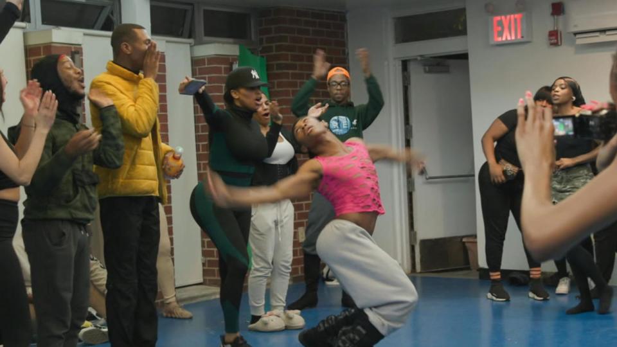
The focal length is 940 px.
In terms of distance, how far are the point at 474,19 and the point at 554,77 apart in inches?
39.3

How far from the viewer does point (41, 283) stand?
446 cm

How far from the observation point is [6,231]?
410cm

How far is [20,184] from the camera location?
410cm

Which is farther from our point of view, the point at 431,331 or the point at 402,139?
the point at 402,139

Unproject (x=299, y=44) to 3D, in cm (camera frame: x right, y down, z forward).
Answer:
(-8, -127, 924)

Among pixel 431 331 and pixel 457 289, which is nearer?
pixel 431 331

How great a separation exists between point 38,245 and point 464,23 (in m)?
5.82

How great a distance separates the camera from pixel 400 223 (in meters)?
9.56

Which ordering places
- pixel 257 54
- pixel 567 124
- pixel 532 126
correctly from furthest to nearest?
pixel 257 54 > pixel 567 124 > pixel 532 126

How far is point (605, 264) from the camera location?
297 inches

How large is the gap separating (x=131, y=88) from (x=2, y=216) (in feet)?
4.72

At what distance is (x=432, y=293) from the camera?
8.18 meters

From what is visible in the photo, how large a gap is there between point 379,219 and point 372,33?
1889 millimetres

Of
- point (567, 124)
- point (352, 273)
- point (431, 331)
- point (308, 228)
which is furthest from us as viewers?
point (308, 228)

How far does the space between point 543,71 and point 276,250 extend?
10.8ft

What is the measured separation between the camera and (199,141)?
8445mm

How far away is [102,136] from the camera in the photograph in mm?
4941

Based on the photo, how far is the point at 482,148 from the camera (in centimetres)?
774

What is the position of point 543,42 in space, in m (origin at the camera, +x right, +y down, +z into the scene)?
(2.12, -1.18, 8.52)

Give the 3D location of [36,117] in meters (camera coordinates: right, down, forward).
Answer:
(-1.22, -0.25, 4.24)

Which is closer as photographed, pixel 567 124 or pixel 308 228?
pixel 567 124

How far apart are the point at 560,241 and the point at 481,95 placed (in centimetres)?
723
